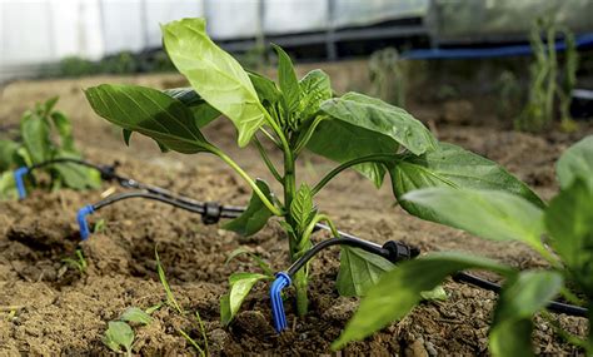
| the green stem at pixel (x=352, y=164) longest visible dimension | 8 centimetres |
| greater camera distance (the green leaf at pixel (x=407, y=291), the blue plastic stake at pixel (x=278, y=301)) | The blue plastic stake |
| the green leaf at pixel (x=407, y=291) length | 12 centimetres |
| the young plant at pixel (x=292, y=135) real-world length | 42 centimetres |
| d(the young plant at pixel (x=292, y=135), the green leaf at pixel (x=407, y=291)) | 29 centimetres |
